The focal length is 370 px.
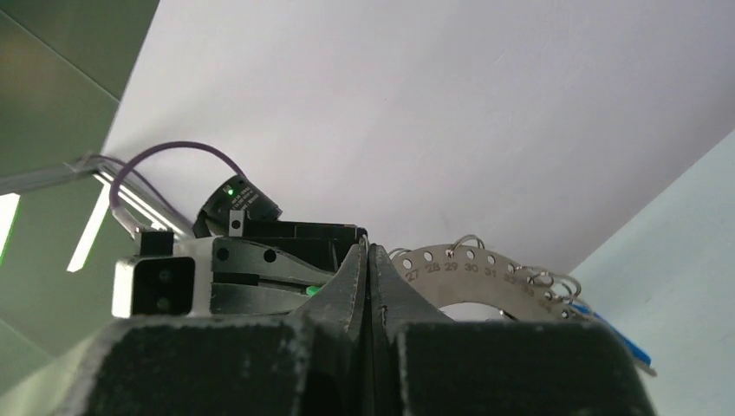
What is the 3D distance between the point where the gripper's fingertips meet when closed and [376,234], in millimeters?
638

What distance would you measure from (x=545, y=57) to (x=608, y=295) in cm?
39.2

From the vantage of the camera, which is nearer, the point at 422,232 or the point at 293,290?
the point at 293,290

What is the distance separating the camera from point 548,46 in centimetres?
61.4

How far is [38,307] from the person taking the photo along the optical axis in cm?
126.7

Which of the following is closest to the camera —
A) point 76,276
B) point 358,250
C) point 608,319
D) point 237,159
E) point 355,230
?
point 358,250

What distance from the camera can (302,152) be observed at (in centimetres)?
76.7

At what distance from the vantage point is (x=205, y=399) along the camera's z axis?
0.030m

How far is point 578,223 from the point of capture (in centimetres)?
68.7

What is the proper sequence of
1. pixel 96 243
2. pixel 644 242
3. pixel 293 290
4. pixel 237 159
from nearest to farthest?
1. pixel 293 290
2. pixel 644 242
3. pixel 237 159
4. pixel 96 243

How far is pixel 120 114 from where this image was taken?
839 millimetres

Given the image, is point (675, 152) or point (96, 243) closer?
point (675, 152)

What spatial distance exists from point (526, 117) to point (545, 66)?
3.43 inches

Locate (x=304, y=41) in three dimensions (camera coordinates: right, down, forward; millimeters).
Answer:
(-124, -317, 699)

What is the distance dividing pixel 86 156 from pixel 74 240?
1.411ft

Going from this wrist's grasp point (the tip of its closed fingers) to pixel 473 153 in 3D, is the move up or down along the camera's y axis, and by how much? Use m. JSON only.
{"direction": "up", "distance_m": 0.121}

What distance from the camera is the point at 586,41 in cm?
60.0

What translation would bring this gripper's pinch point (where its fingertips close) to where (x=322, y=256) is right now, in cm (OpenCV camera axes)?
(-3.1, 1.4, 9.9)

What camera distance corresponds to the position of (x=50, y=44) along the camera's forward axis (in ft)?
3.285

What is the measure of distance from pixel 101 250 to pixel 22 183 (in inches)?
16.08

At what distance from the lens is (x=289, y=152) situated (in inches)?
30.44

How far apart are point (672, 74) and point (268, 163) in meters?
0.737

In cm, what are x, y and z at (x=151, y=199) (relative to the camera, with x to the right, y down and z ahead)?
(-50.7, -2.3, 85.6)

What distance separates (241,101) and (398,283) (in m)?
0.758

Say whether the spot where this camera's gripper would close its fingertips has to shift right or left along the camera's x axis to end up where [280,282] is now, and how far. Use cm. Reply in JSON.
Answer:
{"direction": "left", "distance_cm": 5.4}

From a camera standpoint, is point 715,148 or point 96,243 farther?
point 96,243

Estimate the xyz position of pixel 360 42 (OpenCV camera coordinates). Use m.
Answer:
(-0.017, -0.304, 0.677)
